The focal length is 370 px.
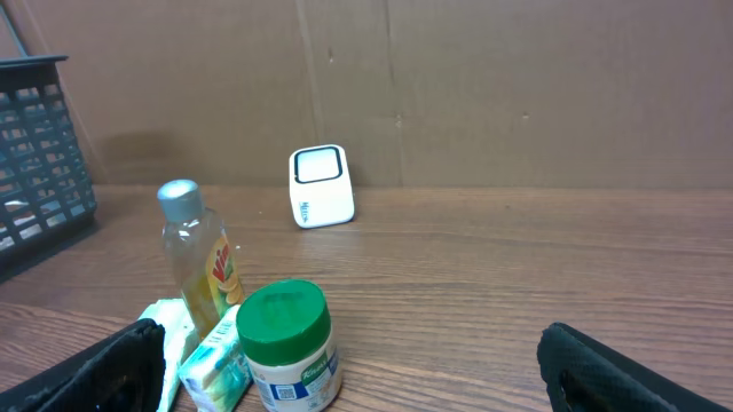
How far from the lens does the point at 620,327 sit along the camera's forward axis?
0.318 metres

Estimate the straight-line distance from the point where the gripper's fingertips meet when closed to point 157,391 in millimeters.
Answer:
53

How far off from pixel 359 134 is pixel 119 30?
1.671 ft

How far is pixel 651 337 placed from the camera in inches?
12.04

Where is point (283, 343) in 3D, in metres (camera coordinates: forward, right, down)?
(0.244, -0.053, 0.092)

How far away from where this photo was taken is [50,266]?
550 millimetres

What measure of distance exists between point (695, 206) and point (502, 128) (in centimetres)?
26.6

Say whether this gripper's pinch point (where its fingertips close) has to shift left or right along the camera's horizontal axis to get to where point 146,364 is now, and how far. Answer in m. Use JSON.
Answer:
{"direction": "left", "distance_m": 0.051}

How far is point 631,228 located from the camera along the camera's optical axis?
45.2cm

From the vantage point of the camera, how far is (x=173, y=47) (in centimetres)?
68.1

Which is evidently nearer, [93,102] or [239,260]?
[239,260]

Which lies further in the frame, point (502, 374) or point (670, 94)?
point (670, 94)

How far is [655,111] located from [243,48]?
2.081 feet

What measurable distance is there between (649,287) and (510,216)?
0.186 m

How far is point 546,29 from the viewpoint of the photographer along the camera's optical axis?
1.609 ft

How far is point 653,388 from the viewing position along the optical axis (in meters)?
0.062

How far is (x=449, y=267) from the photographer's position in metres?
0.428

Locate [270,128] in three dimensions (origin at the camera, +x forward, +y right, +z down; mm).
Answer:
(692, -172, -141)

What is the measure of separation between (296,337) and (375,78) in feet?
1.488

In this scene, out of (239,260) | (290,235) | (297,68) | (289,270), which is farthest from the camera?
(297,68)

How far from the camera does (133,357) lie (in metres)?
0.082

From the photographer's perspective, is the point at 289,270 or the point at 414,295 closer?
the point at 414,295

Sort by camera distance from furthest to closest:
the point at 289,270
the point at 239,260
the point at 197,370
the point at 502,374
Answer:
the point at 239,260 > the point at 289,270 > the point at 502,374 > the point at 197,370

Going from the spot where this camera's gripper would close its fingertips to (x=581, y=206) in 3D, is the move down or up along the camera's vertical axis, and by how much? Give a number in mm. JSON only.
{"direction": "up", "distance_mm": 32}

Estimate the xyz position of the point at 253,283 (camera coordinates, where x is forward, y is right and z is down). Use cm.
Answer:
(44.7, -13.2, 9.5)

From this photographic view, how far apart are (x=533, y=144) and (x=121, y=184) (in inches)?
35.15

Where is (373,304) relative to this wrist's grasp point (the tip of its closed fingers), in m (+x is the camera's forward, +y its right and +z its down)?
(0.292, 0.011, 0.070)
